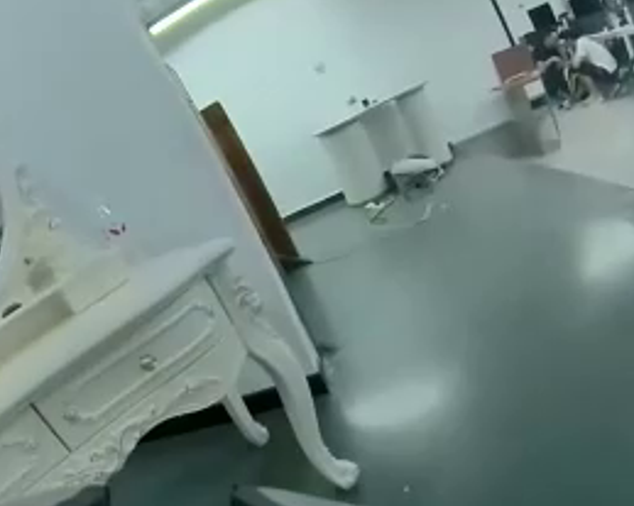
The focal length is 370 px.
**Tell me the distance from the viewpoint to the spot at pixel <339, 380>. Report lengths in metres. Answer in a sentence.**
Looking through the camera, the spot at pixel <339, 380> is about 1.46 metres away.

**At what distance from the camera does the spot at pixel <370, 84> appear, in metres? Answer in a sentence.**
The spot at pixel <370, 84> has a depth from the camera of 3.77 metres.

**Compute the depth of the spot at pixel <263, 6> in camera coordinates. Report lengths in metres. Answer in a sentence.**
The picture puts the spot at pixel <263, 6> at a depth of 3.45 metres.

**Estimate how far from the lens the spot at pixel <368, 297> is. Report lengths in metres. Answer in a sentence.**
In camera coordinates, the spot at pixel <368, 297> has a depth of 2.00 metres.

